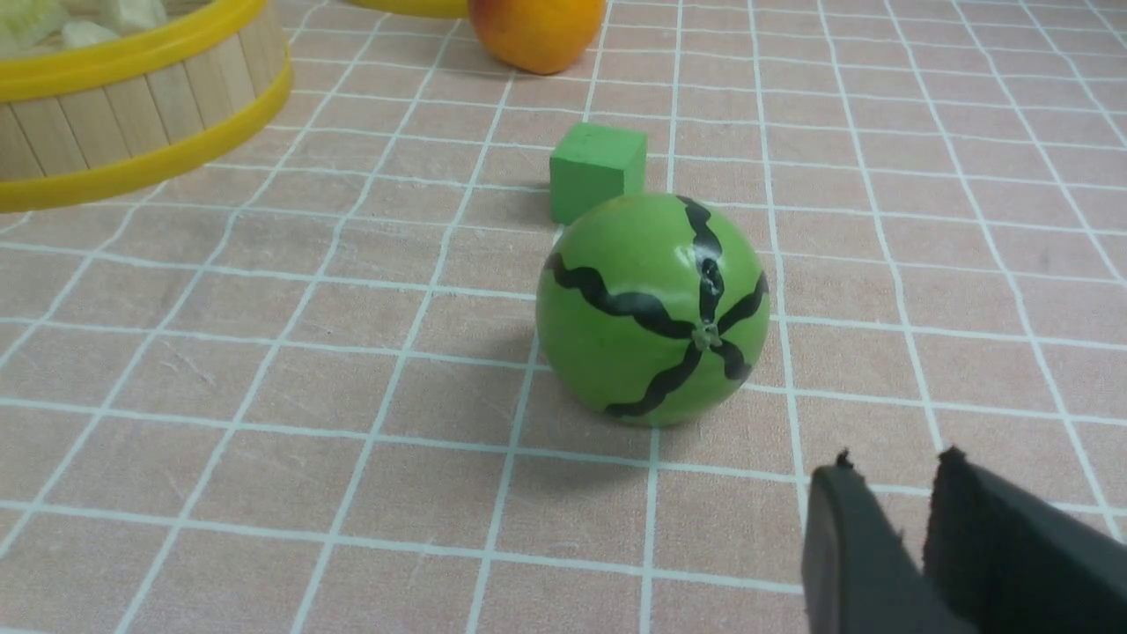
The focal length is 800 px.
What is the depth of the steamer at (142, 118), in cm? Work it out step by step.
Actual size: about 7.0 cm
Edge pixels: (119, 38), (160, 181)
Apparent size = sqrt((160 - 119)^2 + (181 - 38)^2) = 149 px
Depth = focal length * actual size / apparent size = 800 * 7.0 / 149 = 37.6 cm
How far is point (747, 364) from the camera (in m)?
0.25
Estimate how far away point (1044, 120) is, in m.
0.45
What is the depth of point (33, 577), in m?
0.24
